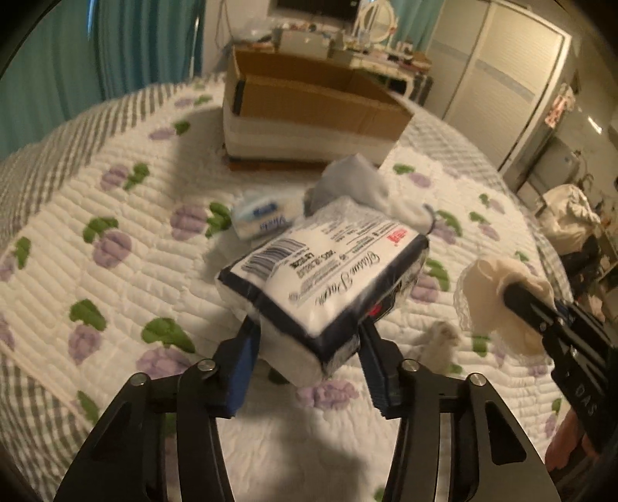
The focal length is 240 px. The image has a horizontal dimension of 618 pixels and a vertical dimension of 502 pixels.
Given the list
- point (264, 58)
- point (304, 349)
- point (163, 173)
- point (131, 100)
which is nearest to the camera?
point (304, 349)

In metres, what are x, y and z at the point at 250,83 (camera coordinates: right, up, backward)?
(-0.049, 0.152, -0.161)

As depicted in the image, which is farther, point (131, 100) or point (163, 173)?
point (131, 100)

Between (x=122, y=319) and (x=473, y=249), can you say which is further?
(x=473, y=249)

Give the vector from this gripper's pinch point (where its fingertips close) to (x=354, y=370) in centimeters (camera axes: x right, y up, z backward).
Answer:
(3.8, -5.4, -4.1)

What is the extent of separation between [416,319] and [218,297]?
0.578 feet

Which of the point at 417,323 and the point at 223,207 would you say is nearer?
the point at 417,323

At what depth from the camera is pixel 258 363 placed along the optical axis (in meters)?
0.163

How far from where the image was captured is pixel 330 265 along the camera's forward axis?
0.358 ft

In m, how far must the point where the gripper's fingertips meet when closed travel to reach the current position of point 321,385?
0.067

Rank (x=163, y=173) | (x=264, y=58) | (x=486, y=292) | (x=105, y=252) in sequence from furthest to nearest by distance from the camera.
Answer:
1. (x=264, y=58)
2. (x=163, y=173)
3. (x=105, y=252)
4. (x=486, y=292)

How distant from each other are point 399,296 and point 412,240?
0.035 m

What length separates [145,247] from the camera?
195 millimetres

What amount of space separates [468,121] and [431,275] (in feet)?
7.924

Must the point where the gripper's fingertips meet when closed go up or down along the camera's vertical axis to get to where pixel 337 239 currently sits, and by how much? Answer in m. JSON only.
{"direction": "up", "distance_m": 0.045}

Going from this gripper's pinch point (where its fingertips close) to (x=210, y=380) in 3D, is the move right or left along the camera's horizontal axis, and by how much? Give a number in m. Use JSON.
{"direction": "left", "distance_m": 0.032}

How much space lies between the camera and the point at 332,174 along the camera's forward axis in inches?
8.79

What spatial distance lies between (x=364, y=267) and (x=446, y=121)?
2.657 metres

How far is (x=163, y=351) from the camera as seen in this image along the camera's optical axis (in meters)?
0.152

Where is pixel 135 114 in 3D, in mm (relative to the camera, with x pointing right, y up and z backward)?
(-302, 255, -280)

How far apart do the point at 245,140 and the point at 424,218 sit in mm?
203

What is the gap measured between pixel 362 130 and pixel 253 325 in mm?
242

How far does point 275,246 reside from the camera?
120mm

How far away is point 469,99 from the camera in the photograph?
1493 mm

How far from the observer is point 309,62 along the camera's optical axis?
288 mm

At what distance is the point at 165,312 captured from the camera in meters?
0.170

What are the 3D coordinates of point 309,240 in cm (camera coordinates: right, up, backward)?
(0.2, 0.9, -12.1)
